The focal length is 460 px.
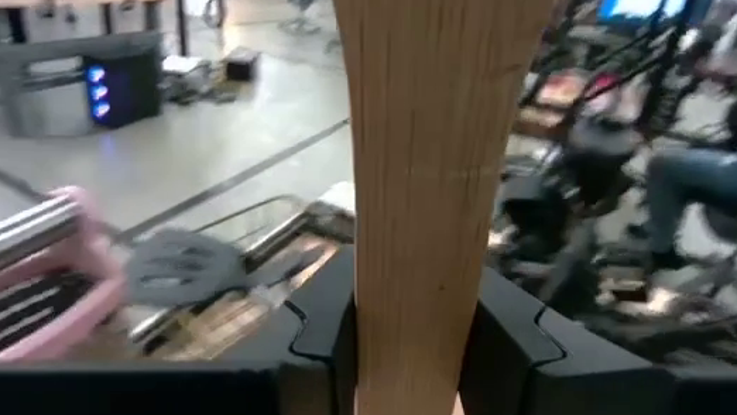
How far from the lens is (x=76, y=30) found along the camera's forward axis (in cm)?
306.2

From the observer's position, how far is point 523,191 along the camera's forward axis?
444mm

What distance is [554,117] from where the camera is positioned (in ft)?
5.379

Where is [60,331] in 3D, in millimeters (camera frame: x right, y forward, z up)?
(-180, 264, -72)

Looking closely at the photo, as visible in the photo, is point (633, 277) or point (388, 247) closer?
point (388, 247)

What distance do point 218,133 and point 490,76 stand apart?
3.588 m

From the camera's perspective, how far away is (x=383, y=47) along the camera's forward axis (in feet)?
0.193

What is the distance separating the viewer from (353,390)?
8.7cm

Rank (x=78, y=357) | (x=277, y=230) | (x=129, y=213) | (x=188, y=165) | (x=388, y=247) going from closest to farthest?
(x=388, y=247), (x=78, y=357), (x=277, y=230), (x=129, y=213), (x=188, y=165)

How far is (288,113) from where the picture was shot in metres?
3.981

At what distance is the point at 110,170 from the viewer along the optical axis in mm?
2711

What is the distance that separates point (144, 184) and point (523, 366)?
2857mm

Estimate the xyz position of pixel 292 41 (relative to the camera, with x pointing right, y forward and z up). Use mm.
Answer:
(-886, 5277, 1941)

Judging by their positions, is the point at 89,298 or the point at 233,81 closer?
the point at 89,298

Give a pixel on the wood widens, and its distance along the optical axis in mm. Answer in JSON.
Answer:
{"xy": [444, 24], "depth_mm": 57}

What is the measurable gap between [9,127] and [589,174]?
3.719 meters

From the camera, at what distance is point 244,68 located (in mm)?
4252

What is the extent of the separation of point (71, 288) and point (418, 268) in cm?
31.6
